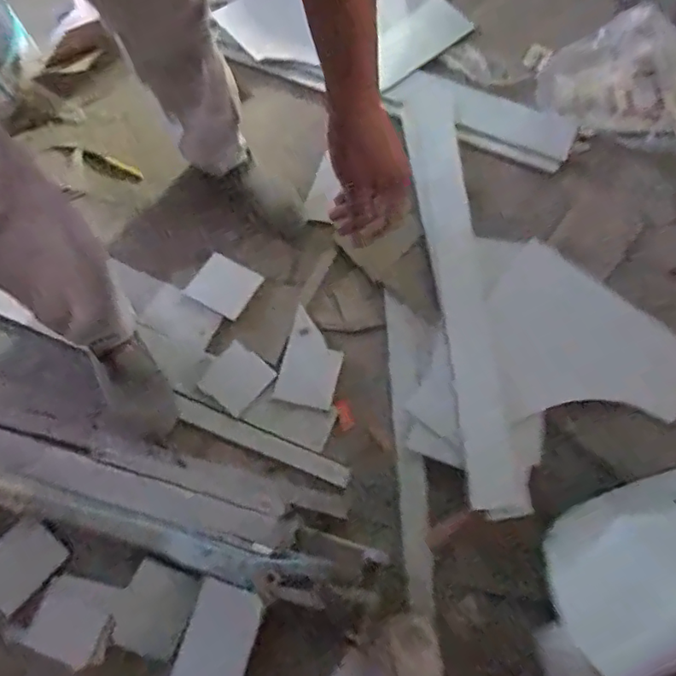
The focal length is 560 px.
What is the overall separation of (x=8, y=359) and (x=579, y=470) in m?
1.005

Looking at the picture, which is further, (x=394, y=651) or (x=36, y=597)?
(x=36, y=597)

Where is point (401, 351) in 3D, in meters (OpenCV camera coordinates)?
(0.114, 0.023, 0.988)

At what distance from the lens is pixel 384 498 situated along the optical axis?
2.984 ft

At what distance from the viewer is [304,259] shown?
1.070 meters

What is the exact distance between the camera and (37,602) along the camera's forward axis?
926 millimetres

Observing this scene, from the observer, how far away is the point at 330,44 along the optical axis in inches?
18.87

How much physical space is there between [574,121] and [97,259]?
0.925 meters

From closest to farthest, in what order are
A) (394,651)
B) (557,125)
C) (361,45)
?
(361,45)
(394,651)
(557,125)

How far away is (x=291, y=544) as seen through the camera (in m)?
0.887

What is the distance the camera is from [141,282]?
105.3 centimetres

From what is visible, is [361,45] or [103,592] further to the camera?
[103,592]

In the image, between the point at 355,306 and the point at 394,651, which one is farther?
the point at 355,306

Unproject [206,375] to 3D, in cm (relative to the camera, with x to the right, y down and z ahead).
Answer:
(-22.7, 6.4, 100.9)

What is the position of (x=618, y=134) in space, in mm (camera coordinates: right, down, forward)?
(548, -398, 1045)

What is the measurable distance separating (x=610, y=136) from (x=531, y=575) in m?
0.820

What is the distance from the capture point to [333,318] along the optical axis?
103.6cm

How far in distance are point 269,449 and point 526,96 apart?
2.906 ft

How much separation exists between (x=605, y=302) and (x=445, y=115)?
49.0 cm

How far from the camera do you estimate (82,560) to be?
3.091 ft

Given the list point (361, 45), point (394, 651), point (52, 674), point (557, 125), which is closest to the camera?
point (361, 45)

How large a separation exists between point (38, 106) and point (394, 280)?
2.658 feet

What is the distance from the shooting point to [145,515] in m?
0.952
